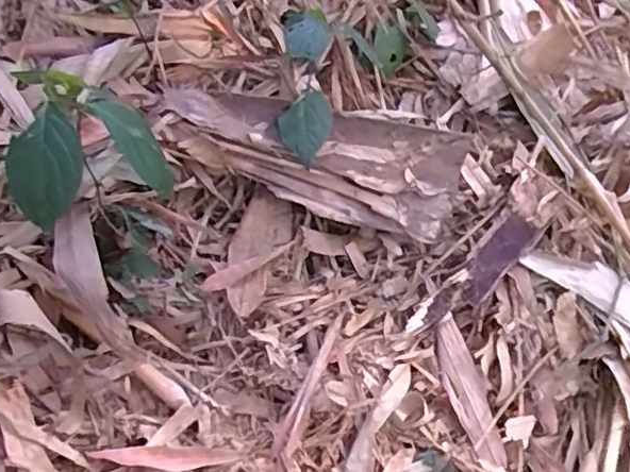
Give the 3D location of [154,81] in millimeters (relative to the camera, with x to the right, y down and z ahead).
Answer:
(-204, -197, 809)

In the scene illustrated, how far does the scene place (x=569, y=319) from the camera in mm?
712

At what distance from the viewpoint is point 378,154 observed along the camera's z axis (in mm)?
773

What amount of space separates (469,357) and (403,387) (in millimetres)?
85

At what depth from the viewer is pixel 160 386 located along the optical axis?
2.161ft

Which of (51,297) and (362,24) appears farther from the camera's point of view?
(362,24)

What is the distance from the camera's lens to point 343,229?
0.802m

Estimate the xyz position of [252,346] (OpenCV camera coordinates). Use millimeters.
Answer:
(-70, 125, 717)

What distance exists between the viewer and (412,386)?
0.724m

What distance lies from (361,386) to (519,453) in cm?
18.7

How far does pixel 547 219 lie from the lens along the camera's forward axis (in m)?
0.786

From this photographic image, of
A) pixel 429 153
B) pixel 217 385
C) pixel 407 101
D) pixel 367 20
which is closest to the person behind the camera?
pixel 217 385

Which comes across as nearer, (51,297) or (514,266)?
(51,297)

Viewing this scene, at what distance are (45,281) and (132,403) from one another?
16.1 cm

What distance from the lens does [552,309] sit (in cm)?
72.1

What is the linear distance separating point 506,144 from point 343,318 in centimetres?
34.4

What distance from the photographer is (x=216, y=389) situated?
27.26 inches

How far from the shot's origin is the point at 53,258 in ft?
1.944

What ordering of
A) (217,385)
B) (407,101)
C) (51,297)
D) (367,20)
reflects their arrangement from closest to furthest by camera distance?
(51,297), (217,385), (367,20), (407,101)

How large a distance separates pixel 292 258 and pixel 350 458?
23.5cm

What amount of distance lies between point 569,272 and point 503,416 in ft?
0.610

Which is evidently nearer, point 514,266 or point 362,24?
point 514,266

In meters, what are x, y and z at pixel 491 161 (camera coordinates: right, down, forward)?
(0.238, -0.102, 0.843)
